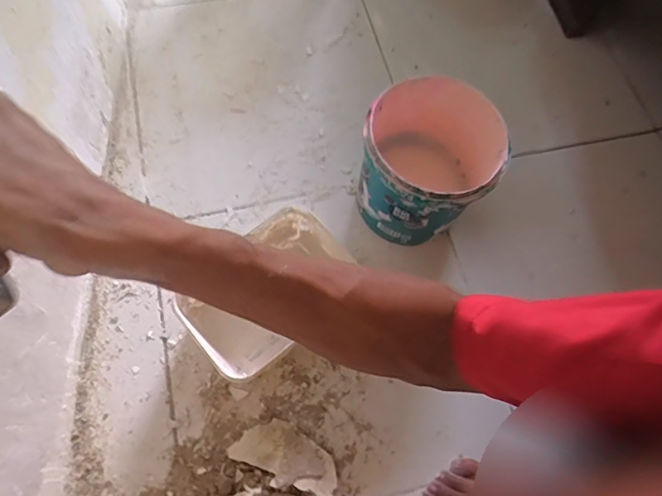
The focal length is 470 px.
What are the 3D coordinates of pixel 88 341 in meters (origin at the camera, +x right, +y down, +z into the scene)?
(-0.298, 0.115, 0.573)

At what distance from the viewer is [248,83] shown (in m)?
0.734

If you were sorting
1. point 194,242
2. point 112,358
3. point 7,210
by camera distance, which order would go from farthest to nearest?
point 112,358
point 194,242
point 7,210

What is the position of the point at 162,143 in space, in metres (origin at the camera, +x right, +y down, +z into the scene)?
(-0.246, -0.153, 0.683)

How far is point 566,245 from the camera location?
2.175ft

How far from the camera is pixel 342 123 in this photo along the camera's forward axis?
70.9 cm

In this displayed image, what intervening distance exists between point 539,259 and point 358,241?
0.257 meters

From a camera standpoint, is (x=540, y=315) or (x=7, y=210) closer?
(x=7, y=210)

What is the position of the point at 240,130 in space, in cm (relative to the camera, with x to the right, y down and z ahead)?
(-13.5, -17.5, 69.6)

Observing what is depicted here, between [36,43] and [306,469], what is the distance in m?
0.543

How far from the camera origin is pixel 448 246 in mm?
650

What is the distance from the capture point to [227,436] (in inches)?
21.36

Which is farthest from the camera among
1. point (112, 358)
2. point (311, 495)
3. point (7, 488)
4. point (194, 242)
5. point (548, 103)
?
point (548, 103)

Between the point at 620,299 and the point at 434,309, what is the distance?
0.350 ft

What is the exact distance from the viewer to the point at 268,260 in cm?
26.0

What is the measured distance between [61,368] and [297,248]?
30.8cm

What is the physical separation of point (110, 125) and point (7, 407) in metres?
0.417

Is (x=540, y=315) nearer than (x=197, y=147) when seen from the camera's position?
Yes

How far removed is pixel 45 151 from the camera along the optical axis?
21.2cm

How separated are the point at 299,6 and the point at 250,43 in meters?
0.108

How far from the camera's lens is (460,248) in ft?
2.137

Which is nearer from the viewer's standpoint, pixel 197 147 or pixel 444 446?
pixel 444 446

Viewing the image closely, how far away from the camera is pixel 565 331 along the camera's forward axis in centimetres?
25.6
